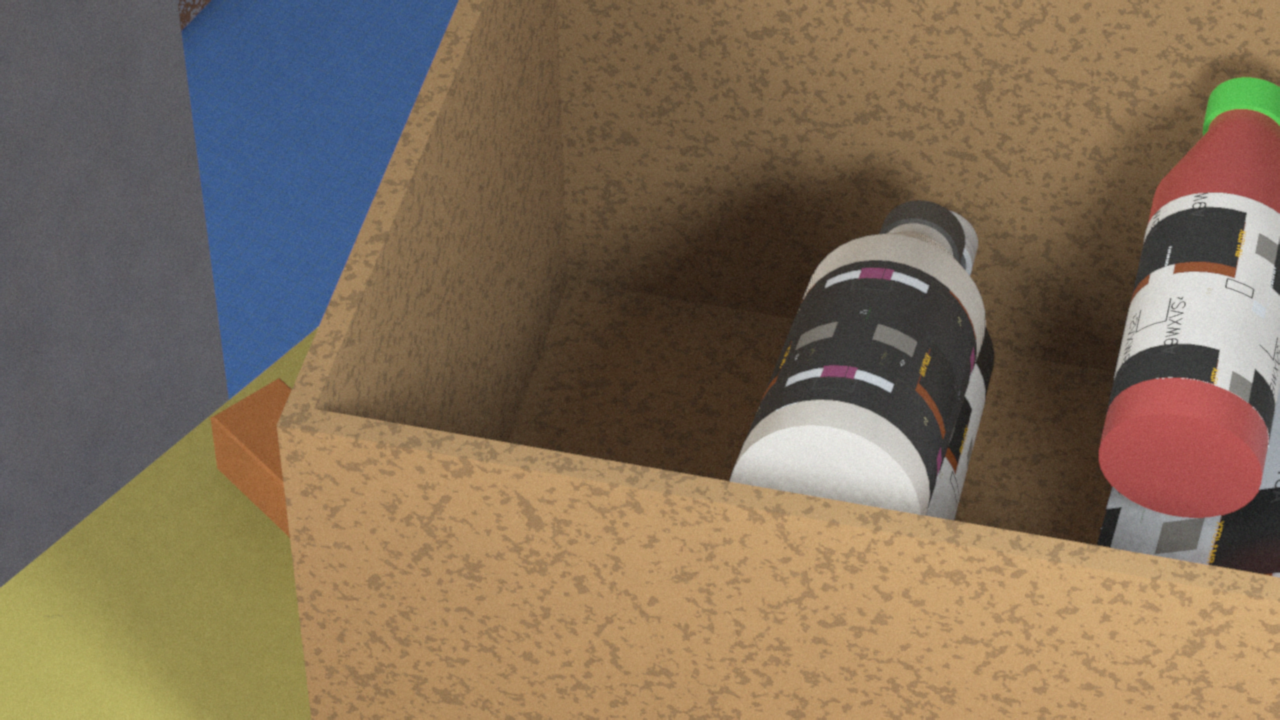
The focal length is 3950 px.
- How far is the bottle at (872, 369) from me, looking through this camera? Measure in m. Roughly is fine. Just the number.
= 1.3
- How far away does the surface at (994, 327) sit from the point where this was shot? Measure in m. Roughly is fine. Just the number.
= 1.5
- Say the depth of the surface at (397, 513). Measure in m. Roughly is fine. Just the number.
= 1.2
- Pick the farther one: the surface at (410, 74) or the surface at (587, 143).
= surface at (410, 74)
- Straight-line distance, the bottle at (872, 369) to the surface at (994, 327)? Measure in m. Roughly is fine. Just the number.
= 0.3
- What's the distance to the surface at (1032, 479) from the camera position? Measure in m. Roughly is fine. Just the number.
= 1.5
